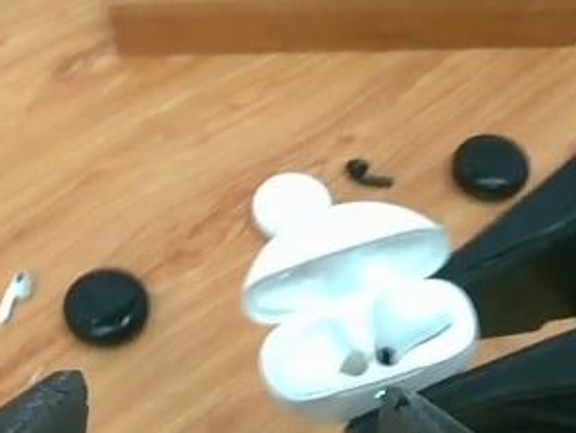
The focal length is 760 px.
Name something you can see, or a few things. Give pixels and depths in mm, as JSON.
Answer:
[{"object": "black puck case", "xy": [106, 305], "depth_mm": 412}, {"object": "black earbud", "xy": [368, 176], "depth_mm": 502}, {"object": "loose white earbud", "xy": [12, 295], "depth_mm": 428}]

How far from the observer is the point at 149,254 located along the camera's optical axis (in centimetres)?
45.9

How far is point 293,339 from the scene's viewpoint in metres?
0.167

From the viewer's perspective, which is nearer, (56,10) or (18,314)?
(18,314)

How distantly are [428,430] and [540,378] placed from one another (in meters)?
0.058

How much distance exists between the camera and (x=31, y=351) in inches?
16.21

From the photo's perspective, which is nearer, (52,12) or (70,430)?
(70,430)

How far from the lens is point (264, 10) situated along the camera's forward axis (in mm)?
550

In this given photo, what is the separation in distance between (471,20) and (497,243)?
427 mm

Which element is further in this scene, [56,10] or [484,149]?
[56,10]

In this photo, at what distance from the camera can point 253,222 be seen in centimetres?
47.9

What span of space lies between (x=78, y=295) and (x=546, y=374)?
308 mm

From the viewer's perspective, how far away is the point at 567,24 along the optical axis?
0.584 m

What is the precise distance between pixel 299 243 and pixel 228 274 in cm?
29.2

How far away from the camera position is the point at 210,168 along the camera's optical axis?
506 millimetres

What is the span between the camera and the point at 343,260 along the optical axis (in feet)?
0.538

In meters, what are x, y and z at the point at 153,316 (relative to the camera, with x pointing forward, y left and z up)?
(0.430, 0.078, -0.058)

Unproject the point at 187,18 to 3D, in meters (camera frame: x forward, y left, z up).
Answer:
(0.550, 0.072, 0.140)
